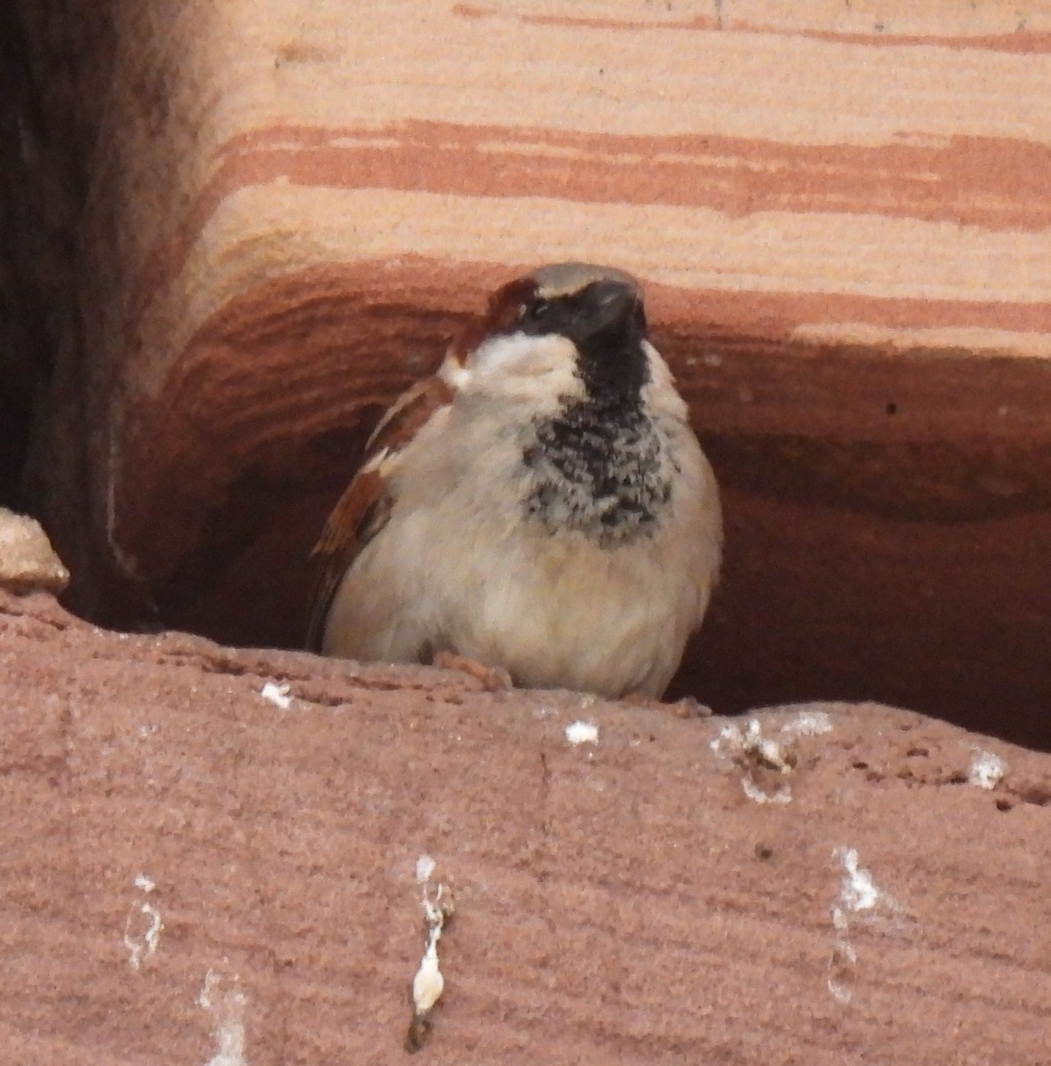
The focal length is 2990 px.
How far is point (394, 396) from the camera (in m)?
0.562
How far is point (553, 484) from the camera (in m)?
0.542
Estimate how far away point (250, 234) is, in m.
0.529
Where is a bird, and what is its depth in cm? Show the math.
Pixel: (531, 502)
Endpoints: (432, 662), (643, 300)
Apparent size = √((643 - 432)² + (662 - 300)²) = 419 px
Real size ≈ 7.7 cm
Distance from the camera = focal length × real size / apparent size = 2990 × 7.7 / 419 = 54.9 cm
